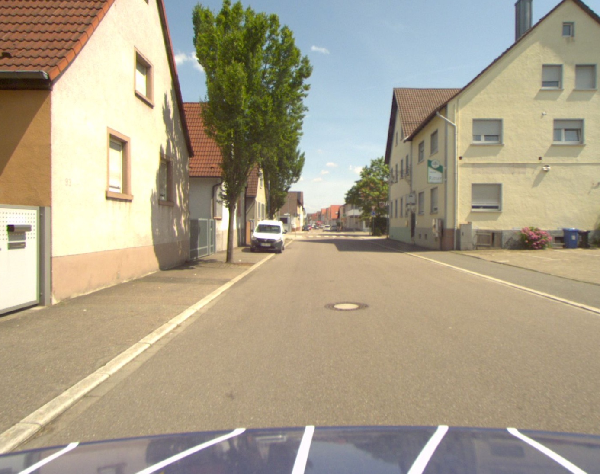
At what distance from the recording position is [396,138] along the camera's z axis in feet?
123

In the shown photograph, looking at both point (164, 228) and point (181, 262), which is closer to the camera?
point (164, 228)

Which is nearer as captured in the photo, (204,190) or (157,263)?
(157,263)

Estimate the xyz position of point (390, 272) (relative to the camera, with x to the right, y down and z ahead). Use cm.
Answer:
(303, 118, 1298)

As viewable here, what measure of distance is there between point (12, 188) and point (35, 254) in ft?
4.13

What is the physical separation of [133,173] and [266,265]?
689 centimetres

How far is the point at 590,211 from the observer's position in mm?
20814

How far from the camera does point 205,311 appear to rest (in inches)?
302

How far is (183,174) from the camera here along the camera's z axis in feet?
47.3

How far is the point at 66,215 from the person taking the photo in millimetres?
7667

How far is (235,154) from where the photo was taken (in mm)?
12303

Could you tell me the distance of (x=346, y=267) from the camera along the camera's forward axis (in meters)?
14.5

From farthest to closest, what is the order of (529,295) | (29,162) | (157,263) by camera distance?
(157,263) > (529,295) > (29,162)

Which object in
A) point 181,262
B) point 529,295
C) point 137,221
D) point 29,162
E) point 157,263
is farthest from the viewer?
point 181,262

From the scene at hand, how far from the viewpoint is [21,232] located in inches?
261

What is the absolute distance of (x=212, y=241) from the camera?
19.4 meters

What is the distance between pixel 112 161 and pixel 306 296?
574cm

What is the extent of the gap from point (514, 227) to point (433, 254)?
5.36 m

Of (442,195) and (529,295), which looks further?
(442,195)

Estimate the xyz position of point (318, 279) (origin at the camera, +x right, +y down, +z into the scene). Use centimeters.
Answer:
(58, 126, 1167)

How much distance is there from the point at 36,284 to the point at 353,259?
1275 cm

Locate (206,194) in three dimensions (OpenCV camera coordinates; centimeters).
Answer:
(-493, -224, 2099)

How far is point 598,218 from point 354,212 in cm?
5868
